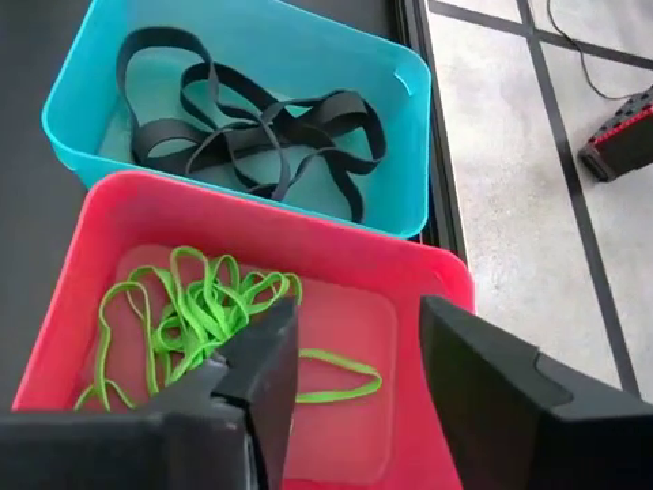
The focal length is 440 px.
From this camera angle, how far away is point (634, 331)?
4.839ft

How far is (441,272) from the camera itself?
23.7 cm

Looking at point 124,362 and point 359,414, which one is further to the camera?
point 359,414

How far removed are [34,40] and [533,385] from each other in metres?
0.320

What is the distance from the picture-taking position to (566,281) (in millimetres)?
1442

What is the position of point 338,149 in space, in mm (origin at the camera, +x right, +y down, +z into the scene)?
(7, -59, 274)

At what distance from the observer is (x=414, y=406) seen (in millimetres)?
241

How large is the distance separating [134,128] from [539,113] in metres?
1.728

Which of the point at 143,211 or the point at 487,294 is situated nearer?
the point at 143,211

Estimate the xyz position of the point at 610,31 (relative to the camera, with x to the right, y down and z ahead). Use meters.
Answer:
(1.282, -0.963, 2.041)

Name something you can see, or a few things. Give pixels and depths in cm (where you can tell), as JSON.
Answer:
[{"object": "red basket", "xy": [421, 278], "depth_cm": 24.7}, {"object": "green band", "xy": [332, 377]}]

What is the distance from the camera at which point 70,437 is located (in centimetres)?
3.4

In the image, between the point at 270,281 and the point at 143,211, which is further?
the point at 270,281

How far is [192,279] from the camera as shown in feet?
0.788

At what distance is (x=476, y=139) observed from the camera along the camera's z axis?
1506mm

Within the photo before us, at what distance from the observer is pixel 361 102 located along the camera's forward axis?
0.947ft

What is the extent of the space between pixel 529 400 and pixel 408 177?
203 millimetres

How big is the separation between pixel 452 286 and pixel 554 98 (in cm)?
179.5
